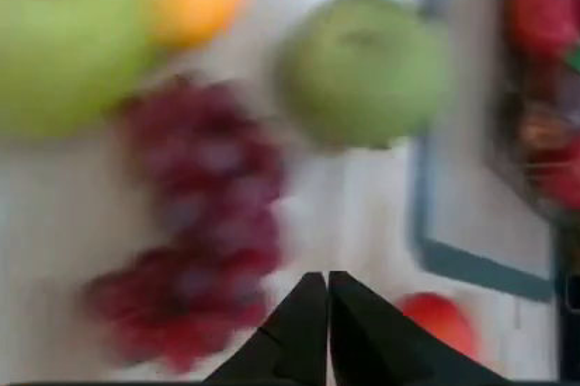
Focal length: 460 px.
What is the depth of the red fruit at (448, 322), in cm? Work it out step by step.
Physical size ≈ 4.6 cm
Endpoints: (410, 295), (477, 342)
Apparent size = √((477 - 410)² + (342 - 295)²) = 82 px
Distance from the camera = focal length · physical size / apparent size = 460 · 4.6 / 82 = 25.8 cm
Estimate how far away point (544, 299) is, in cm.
47.2
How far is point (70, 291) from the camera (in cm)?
16.8
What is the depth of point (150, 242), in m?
0.191
